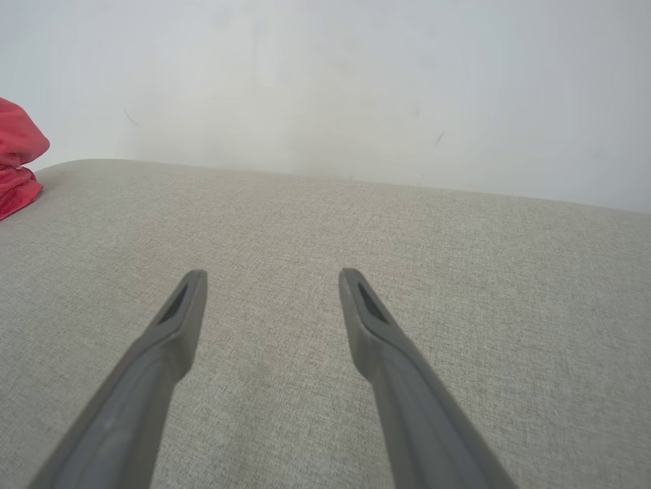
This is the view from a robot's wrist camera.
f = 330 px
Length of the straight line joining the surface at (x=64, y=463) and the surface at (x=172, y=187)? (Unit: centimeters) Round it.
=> ~35 centimeters
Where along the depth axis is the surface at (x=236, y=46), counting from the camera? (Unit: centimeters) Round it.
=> ~47 centimeters
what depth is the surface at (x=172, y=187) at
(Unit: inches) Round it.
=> ~14 inches
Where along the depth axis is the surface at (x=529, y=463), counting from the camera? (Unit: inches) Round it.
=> ~6 inches
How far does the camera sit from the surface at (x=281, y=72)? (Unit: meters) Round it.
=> ~0.48 meters
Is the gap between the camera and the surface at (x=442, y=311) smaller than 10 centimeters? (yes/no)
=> No
